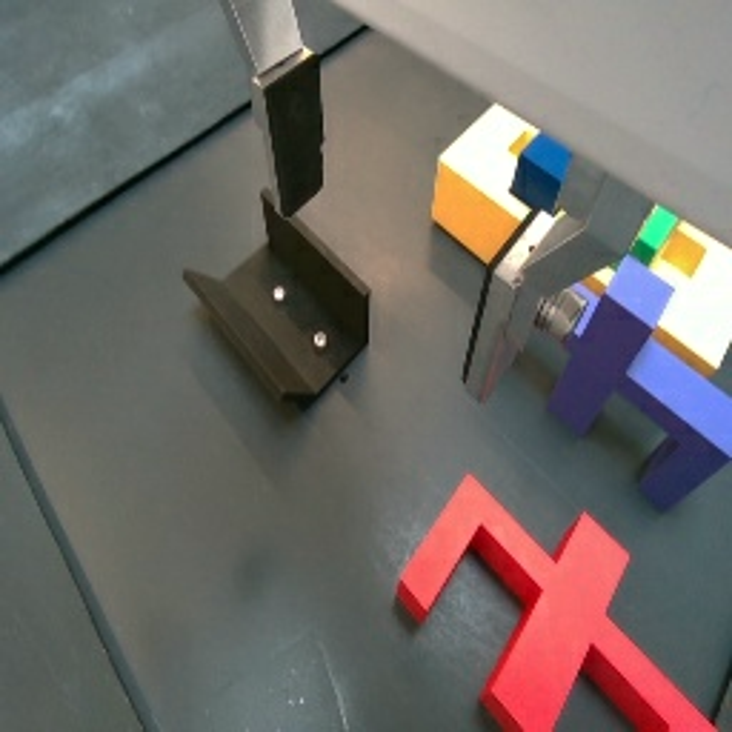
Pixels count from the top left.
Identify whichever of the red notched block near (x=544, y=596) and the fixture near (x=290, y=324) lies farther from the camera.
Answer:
fixture
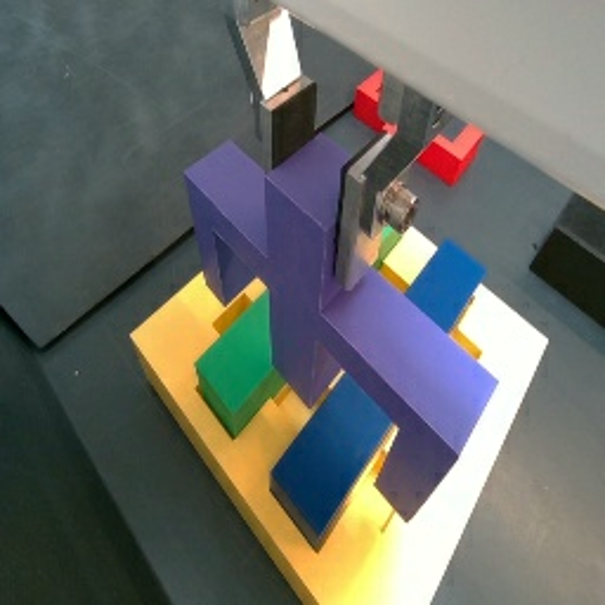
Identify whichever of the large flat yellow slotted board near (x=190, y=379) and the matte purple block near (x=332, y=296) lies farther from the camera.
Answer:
large flat yellow slotted board
